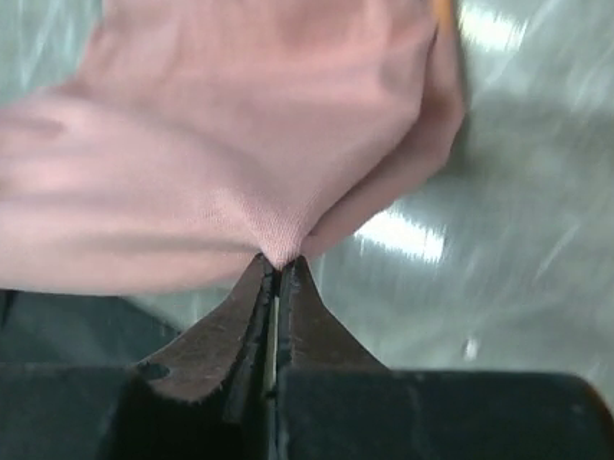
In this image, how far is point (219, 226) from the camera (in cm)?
16.7

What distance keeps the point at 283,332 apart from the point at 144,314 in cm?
32.5

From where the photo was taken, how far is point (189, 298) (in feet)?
1.237

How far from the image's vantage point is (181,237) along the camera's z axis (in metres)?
0.176

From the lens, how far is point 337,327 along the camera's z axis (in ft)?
0.315

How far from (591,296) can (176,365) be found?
0.788 feet

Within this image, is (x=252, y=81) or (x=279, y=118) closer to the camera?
(x=279, y=118)

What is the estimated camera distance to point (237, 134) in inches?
9.93

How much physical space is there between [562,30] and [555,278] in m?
0.115

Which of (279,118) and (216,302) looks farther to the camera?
(216,302)

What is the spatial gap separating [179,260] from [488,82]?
17.8 cm

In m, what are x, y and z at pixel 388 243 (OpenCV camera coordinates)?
(0.044, 0.007, 0.307)

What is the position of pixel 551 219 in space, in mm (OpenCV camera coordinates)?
(116, -5, 269)

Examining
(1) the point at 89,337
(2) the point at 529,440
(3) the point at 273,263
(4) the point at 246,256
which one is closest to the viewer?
(2) the point at 529,440

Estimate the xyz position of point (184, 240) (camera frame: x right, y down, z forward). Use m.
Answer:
(-0.038, 0.003, 0.175)

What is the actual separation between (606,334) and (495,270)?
2.21 inches

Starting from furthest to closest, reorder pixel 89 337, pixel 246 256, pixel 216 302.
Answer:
pixel 89 337
pixel 216 302
pixel 246 256

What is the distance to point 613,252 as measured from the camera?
0.848 ft

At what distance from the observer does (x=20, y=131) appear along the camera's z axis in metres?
0.274

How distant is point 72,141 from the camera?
26.4 cm

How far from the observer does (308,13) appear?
11.09 inches
